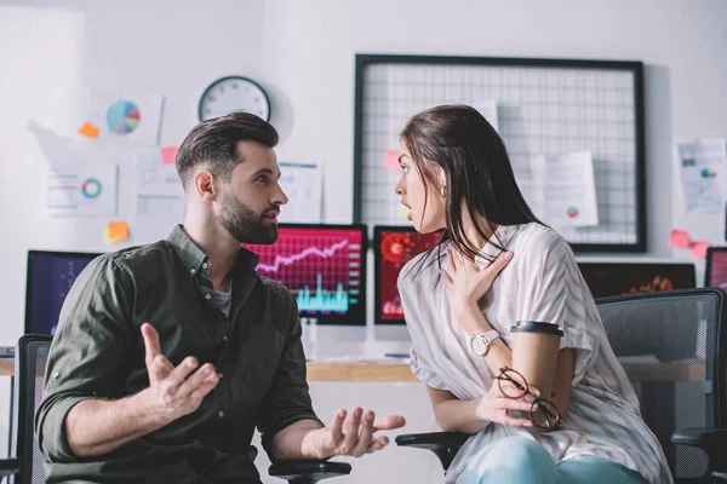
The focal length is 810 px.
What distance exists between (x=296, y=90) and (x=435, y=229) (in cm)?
144

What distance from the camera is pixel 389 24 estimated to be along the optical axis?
9.66ft

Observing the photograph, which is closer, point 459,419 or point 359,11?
point 459,419

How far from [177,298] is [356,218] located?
1502 mm

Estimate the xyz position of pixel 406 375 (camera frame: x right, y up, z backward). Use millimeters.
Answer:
(120, -372, -2250)

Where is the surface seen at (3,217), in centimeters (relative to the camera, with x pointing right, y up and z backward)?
(-126, 9, -283)

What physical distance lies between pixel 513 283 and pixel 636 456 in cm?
36

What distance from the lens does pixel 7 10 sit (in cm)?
290

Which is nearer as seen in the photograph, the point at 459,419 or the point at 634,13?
the point at 459,419

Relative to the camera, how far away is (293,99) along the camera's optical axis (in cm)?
291

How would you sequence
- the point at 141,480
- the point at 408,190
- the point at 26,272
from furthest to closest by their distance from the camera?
the point at 26,272
the point at 408,190
the point at 141,480

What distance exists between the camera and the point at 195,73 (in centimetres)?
290

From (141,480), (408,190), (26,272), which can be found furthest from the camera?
(26,272)

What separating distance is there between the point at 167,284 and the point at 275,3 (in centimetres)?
179

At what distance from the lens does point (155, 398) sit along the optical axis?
1106 mm

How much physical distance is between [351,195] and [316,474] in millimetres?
1671

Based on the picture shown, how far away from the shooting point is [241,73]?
2.92 meters

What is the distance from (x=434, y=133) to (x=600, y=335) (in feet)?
1.62

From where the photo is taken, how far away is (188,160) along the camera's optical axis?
62.5 inches

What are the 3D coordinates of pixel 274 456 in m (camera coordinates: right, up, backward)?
(-0.16, -0.39, -1.48)

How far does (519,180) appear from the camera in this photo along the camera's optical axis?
291 cm

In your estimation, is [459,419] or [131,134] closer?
[459,419]

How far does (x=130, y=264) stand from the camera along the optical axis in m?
1.40
